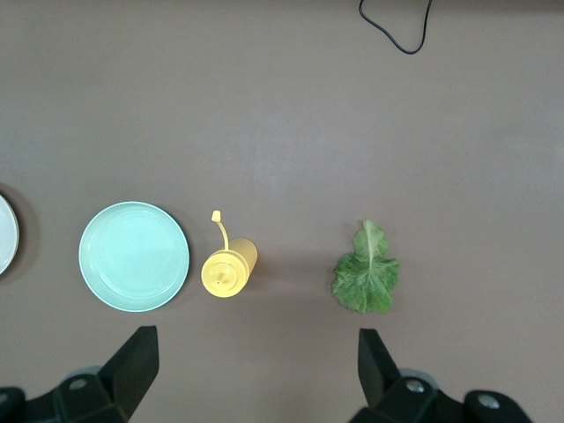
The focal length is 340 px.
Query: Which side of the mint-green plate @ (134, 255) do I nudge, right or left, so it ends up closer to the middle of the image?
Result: left
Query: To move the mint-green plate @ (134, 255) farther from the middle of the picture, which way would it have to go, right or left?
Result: left
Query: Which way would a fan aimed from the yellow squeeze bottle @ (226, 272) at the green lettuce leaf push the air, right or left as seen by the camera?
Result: right
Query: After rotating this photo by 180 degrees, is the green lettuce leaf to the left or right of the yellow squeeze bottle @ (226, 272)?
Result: left
